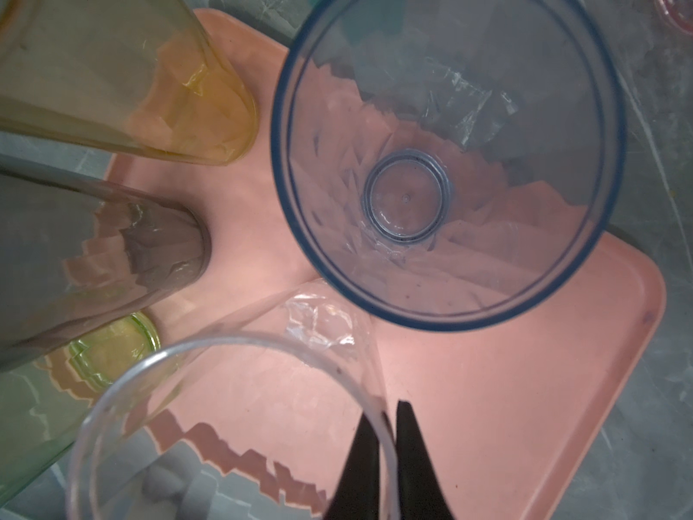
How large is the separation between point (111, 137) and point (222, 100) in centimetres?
5.4

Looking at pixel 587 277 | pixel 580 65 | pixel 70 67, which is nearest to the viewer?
pixel 580 65

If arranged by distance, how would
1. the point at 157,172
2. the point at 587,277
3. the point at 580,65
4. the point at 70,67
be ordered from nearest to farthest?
the point at 580,65
the point at 70,67
the point at 587,277
the point at 157,172

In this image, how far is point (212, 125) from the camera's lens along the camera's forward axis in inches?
6.30

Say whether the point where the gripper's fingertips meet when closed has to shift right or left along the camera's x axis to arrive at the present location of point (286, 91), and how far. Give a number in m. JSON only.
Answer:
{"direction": "left", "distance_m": 0.025}

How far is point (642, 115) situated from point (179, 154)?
0.298m

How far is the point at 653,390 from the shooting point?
196 mm

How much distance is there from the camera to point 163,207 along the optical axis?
188mm

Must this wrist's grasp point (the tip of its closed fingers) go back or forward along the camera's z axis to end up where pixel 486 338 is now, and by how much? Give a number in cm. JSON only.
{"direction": "forward", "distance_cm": 11.0}

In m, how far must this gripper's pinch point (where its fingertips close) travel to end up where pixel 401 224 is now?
0.133

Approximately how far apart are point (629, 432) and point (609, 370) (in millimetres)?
56

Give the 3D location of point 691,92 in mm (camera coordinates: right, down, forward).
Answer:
(243, -111, 171)

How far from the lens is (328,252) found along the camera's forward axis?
7.3 cm

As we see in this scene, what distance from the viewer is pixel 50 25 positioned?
8.0cm

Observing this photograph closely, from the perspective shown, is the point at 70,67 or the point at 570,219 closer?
the point at 570,219

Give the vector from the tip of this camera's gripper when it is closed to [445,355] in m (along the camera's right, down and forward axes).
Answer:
(0.062, 0.019, 0.115)

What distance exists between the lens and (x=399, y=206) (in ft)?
0.662

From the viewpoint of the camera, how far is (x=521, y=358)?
0.203 meters

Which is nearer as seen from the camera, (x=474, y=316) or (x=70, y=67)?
(x=474, y=316)

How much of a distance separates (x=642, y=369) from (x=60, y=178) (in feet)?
1.182

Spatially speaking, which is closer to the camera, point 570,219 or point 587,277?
point 570,219

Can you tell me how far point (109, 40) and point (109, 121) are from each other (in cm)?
2.9

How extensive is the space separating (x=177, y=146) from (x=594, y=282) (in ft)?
0.894

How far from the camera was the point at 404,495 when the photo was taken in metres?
0.063

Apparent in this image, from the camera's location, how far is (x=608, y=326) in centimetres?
19.2

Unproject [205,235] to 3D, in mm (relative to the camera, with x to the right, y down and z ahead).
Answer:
(-96, -17, 218)

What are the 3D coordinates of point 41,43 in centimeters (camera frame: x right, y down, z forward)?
(-7.4, -5.0, 8.1)
